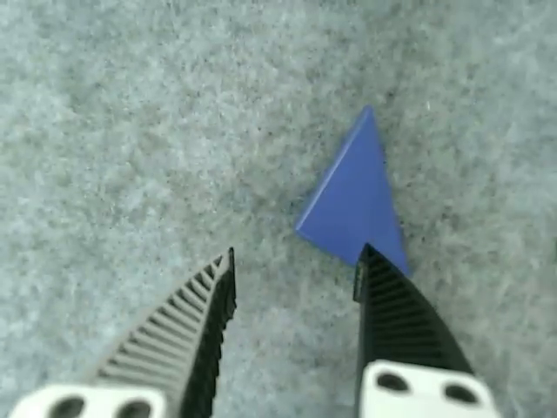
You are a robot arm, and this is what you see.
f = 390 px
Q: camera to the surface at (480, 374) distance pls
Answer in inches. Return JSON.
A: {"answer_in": 5.9}
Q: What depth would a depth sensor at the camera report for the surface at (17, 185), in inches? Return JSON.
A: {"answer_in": 5.1}
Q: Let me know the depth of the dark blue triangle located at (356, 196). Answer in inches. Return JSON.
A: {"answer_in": 5.2}
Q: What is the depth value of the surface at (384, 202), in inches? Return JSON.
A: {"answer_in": 5.2}
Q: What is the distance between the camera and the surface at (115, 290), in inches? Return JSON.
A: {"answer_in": 5.3}
